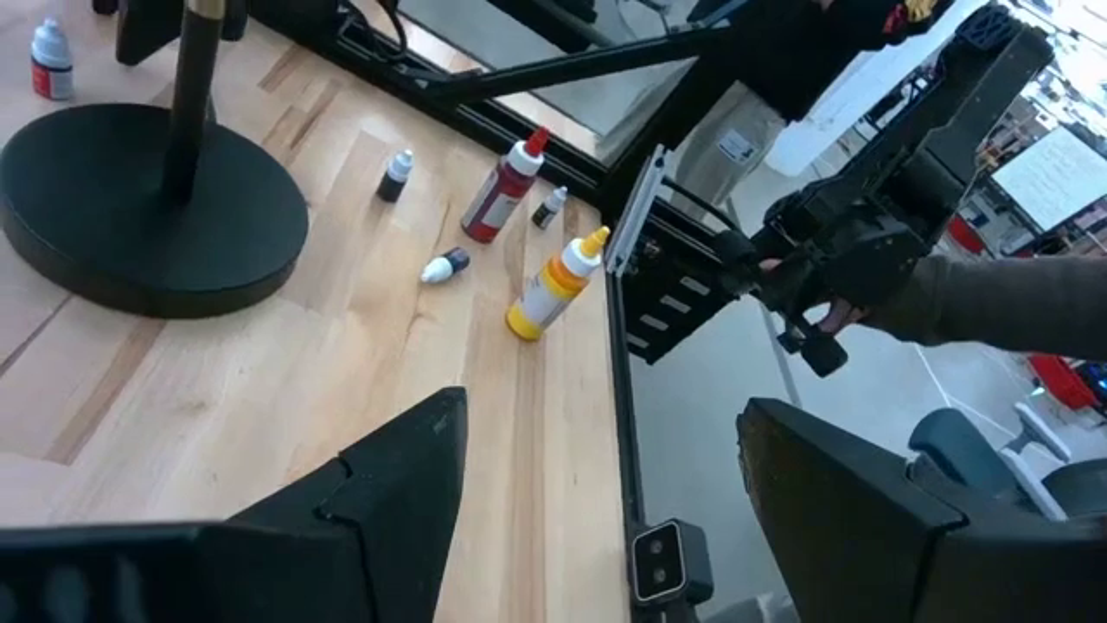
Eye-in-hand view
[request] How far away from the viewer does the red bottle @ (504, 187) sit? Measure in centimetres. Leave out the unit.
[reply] 47
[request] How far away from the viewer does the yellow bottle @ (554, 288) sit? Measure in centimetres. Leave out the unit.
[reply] 43
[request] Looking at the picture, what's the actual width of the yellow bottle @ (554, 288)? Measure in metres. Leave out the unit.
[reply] 0.03
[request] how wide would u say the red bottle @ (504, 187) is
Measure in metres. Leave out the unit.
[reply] 0.03
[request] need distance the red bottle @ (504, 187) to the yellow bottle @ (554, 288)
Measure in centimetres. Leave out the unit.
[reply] 10
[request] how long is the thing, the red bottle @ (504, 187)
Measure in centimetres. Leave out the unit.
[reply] 12
